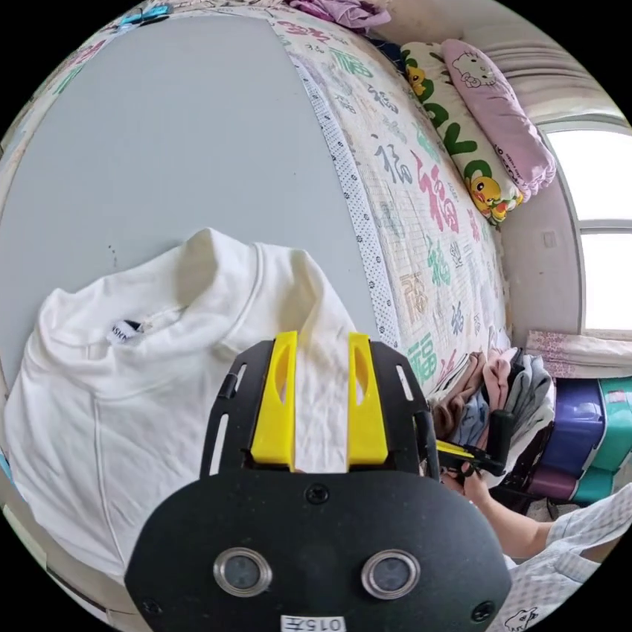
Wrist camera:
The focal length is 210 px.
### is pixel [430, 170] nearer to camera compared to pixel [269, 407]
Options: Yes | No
No

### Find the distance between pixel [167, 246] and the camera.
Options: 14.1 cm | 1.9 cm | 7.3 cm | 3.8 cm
14.1 cm

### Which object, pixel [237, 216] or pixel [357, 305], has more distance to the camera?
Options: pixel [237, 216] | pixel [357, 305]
pixel [357, 305]

